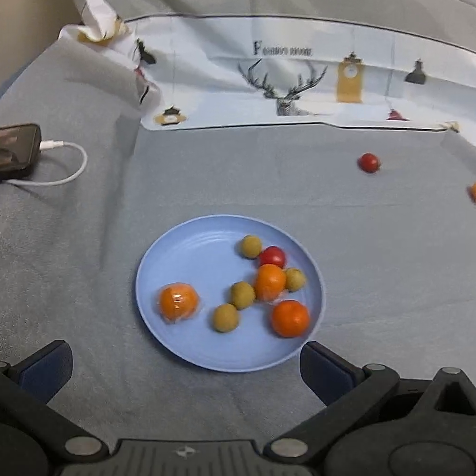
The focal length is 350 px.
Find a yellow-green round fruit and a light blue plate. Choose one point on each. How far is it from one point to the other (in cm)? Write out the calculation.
Yellow-green round fruit: pixel (225, 319), depth: about 33.3 cm
Light blue plate: pixel (197, 253), depth: about 39.7 cm
Gap in the image plane: about 7.0 cm
Depth gap = 39.7 - 33.3 = 6.4 cm
Total distance = sqrt(gap in the image plane^2 + depth gap^2) = sqrt(7.0^2 + 6.4^2) = 9.5 cm
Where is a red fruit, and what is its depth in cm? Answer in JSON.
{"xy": [273, 256], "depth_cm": 37.6}
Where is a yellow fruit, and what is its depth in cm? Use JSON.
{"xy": [251, 243], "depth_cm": 39.3}
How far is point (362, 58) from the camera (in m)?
0.57
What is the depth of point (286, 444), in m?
0.06
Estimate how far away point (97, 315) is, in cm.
31.1
